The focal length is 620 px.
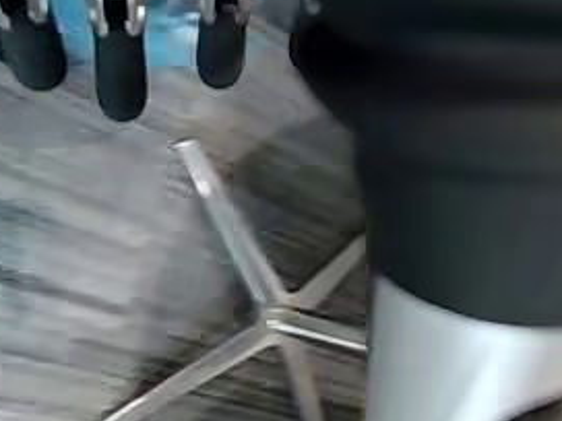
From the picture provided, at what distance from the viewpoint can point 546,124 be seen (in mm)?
51

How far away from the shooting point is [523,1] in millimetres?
48

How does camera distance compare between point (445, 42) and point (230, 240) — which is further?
point (230, 240)

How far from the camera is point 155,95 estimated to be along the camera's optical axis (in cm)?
68.1

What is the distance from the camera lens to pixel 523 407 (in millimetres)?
65

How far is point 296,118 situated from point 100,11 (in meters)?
0.673

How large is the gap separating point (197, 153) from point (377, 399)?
0.638m

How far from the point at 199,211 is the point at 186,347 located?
0.160m

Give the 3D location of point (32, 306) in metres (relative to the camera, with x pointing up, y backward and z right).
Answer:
(-0.097, -0.600, -0.252)

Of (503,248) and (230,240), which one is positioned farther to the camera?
(230,240)

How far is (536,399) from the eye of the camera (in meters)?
0.065

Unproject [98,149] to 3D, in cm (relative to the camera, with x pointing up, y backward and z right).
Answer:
(6.5, -63.9, -19.4)

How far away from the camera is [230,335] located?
0.747 metres

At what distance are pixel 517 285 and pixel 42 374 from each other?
2.073ft

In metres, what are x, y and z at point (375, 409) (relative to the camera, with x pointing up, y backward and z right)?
(-0.024, -0.076, 0.011)

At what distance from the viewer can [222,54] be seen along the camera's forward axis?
17.5cm

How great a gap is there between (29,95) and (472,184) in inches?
24.03

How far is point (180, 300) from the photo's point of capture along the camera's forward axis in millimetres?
707

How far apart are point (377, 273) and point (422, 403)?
0.015 metres

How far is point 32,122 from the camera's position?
0.594m
